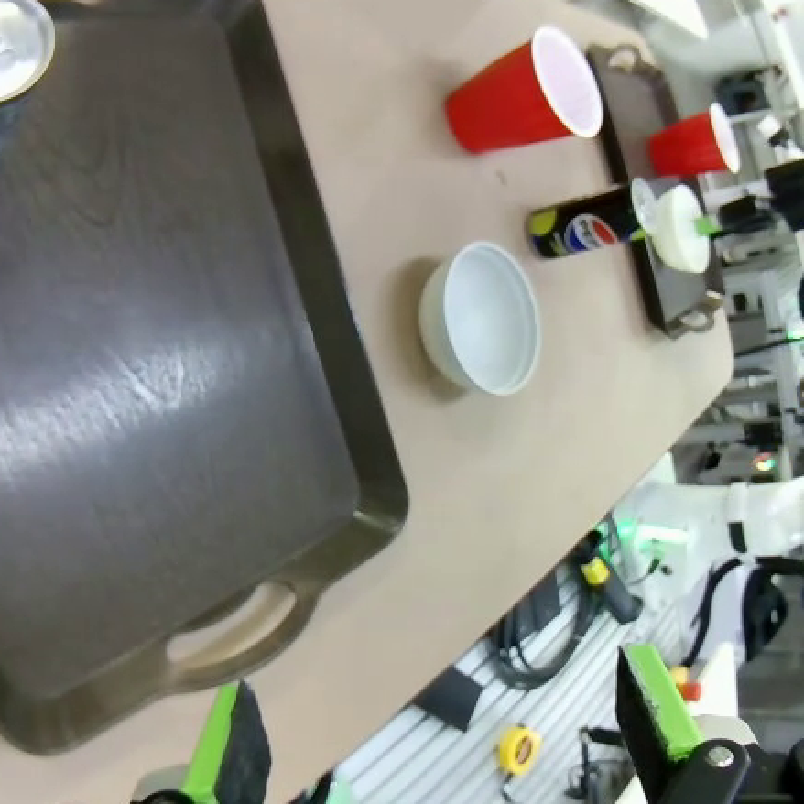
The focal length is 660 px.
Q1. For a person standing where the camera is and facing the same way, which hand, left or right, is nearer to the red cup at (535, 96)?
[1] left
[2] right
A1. 2

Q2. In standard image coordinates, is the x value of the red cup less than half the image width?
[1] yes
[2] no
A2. 2

